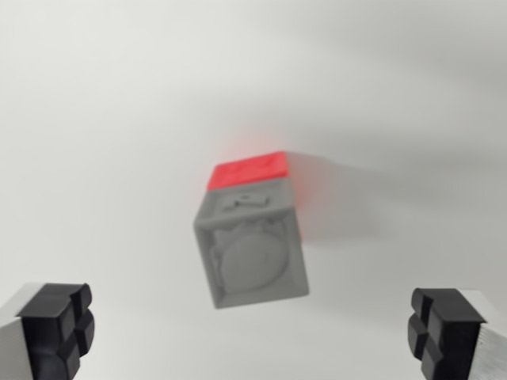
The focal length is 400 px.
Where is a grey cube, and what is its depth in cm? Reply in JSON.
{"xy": [247, 229], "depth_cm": 21.1}
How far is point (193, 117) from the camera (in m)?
0.293
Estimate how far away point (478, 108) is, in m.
0.289
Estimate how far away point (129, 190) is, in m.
0.312
